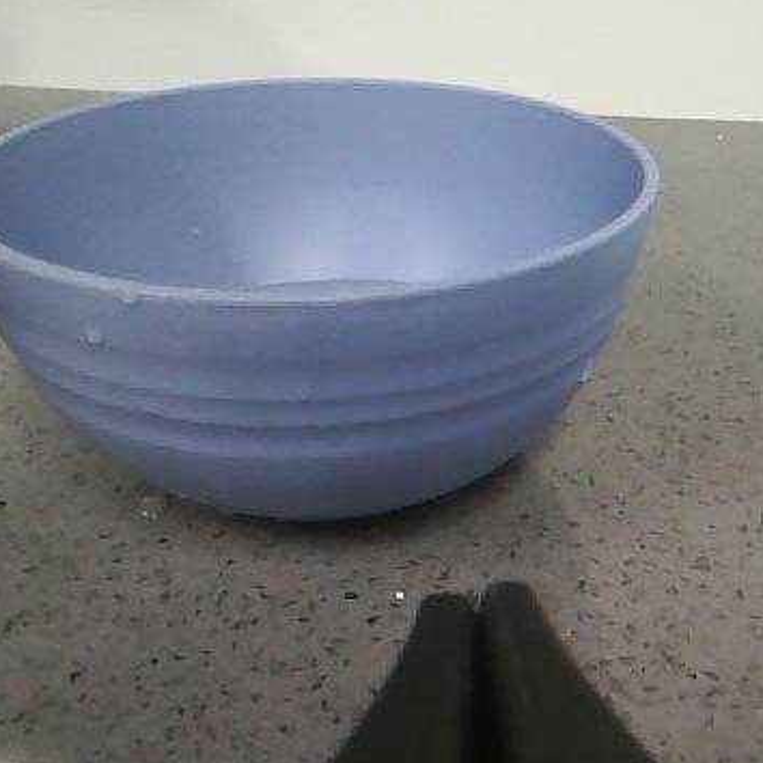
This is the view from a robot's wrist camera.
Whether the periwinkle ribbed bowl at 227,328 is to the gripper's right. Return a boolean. False
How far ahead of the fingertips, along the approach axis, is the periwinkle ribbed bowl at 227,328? About 6.5 cm along the axis.
